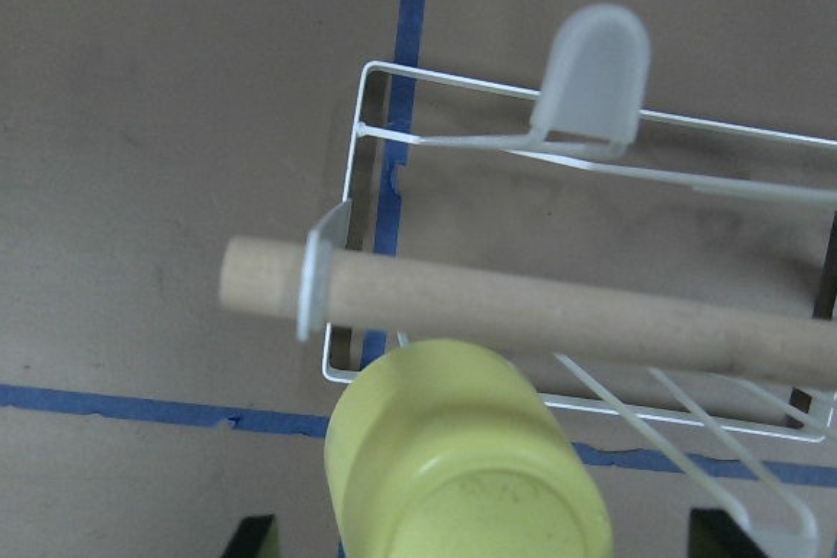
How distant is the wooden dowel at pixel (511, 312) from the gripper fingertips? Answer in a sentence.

The wooden dowel at pixel (511, 312) lies roughly 2.7 inches from the fingertips.

